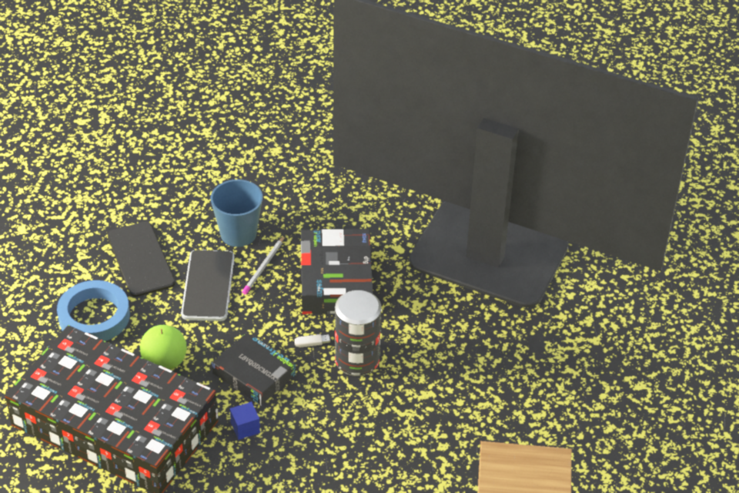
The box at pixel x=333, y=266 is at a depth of 2.5 m.
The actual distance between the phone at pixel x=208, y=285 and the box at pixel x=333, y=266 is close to 0.2 m.
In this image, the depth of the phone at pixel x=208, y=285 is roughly 2.5 m.
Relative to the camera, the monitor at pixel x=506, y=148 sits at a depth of 2.4 m.
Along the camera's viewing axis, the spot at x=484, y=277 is 2.5 m out.
